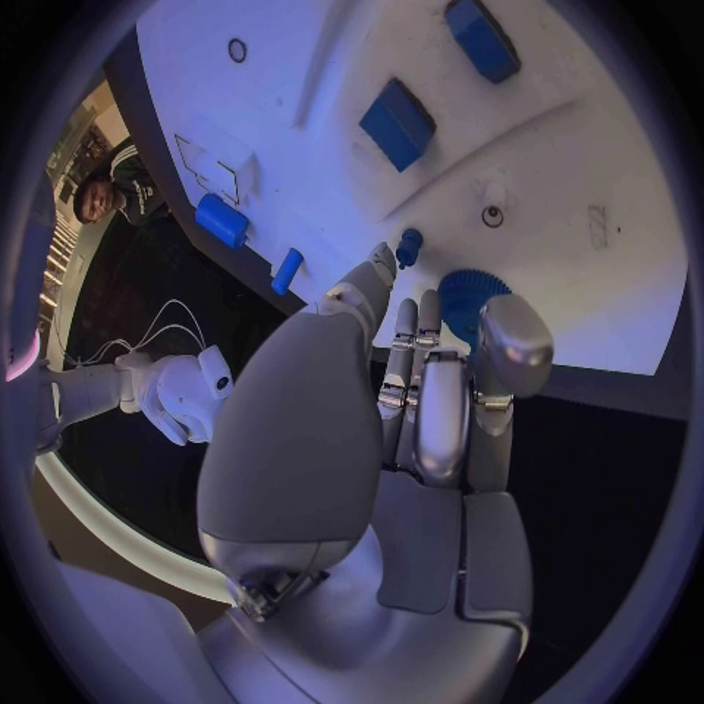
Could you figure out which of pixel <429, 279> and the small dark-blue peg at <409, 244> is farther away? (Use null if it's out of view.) pixel <429, 279>
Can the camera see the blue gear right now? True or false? true
